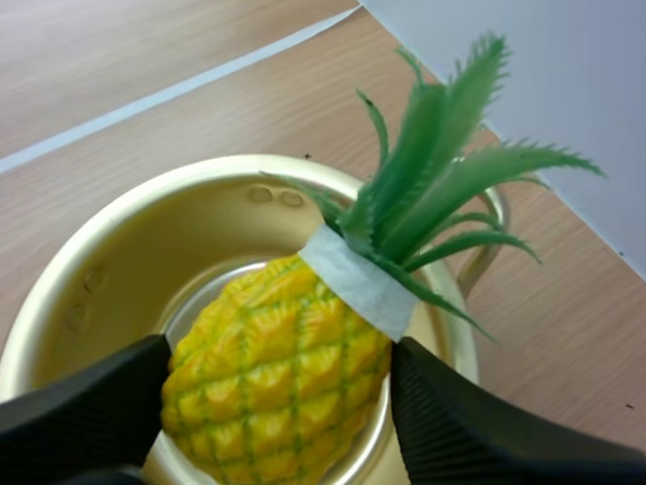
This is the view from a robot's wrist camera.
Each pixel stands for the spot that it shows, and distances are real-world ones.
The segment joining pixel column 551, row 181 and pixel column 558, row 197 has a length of 11 millimetres.
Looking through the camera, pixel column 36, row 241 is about 235 millimetres away.
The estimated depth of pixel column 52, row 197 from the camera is 248 millimetres.
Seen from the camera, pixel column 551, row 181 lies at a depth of 243 millimetres.
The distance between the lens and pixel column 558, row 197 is 241 millimetres.
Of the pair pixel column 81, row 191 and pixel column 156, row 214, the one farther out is pixel column 81, row 191.
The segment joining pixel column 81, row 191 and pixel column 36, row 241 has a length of 40 millimetres.
